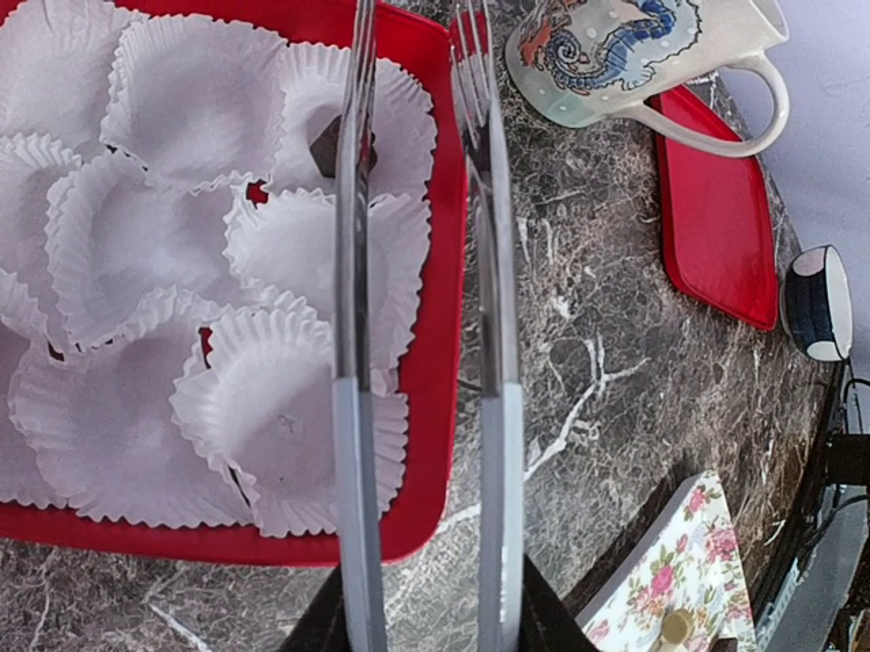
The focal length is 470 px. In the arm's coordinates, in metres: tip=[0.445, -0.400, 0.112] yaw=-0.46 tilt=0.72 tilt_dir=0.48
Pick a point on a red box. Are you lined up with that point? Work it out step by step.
Red box: at (438, 313)
Spot straight below the gripper: (328, 496)
Gap right in the image ~ 0.025 m
Gap up in the image ~ 0.066 m
Image right, in the arm's axes = (cos(yaw), sin(yaw)) = (cos(-0.46), sin(-0.46)) = (0.896, -0.444)
Image up, in the arm's axes = (-sin(yaw), cos(yaw)) = (0.444, 0.896)
Move = gap right * image right + gap up * image up = 0.025 * (0.896, -0.444) + 0.066 * (0.444, 0.896) = (0.052, 0.048) m
Goal = tip + move = (0.445, -0.400) + (0.052, 0.048) = (0.497, -0.352) m
Length of the move = sqrt(0.052**2 + 0.048**2) = 0.071 m
Lined up (within 0.02 m)? 0.071 >= 0.02, so no
